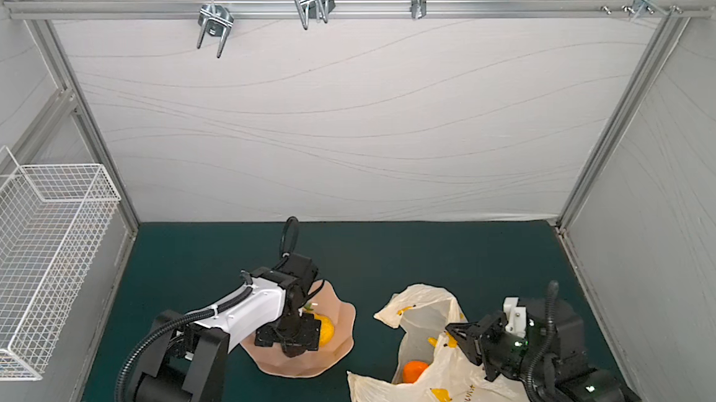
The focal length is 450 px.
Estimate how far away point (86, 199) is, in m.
0.719
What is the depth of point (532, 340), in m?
0.608
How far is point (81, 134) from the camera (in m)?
1.021
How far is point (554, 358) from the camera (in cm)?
58.9
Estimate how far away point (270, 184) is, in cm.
117.2
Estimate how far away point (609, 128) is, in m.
1.045
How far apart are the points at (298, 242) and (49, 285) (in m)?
0.404
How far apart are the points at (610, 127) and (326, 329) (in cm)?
80.0
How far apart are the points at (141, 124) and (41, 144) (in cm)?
24.5
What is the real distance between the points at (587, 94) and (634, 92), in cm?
8.9
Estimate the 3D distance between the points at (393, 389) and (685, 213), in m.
0.664
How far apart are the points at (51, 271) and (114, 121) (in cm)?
54.1
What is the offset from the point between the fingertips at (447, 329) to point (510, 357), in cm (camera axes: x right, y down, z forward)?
6.0, 2.4, -12.5
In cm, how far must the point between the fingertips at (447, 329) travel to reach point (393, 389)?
14.7
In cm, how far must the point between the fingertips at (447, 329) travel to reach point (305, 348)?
27.1
